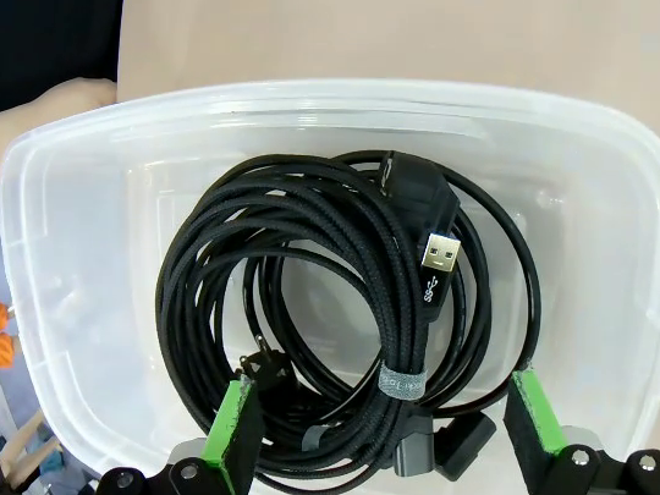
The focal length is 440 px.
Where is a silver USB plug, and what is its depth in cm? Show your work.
Pixel: (441, 258)
Edges: (437, 268), (445, 236)
Span in pixels = √((445 − 437)² + (268 − 236)²) = 33 px
True span ≈ 1.4 cm
Depth = focal length × true span ÷ span in pixels = 440 × 1.4 ÷ 33 = 18.7 cm
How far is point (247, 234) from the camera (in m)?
0.21
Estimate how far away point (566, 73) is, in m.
0.20
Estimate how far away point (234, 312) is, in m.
0.29
